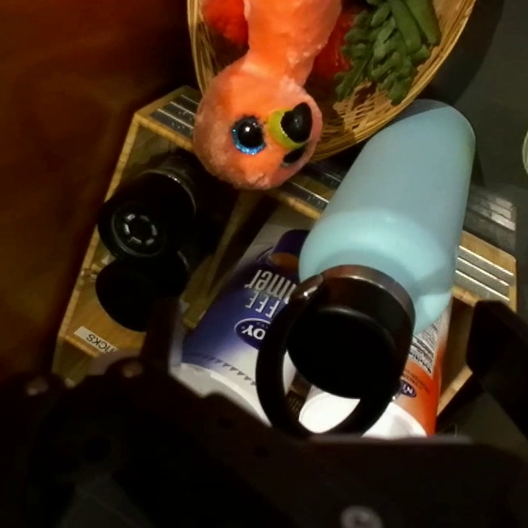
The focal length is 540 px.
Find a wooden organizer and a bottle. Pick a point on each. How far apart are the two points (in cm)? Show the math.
Wooden organizer: pixel (91, 334), depth ≈ 50.7 cm
Bottle: pixel (371, 298), depth ≈ 20.9 cm
Gap across the image ≈ 19.2 cm
Depth gap = 50.7 − 20.9 = 29.8 cm
Straight-line distance = √(gap across the image² + depth gap²) = √(19.2² + 29.8²) = 35.4 cm
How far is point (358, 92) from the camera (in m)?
0.378
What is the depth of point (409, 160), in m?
0.304
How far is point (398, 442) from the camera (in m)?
0.097
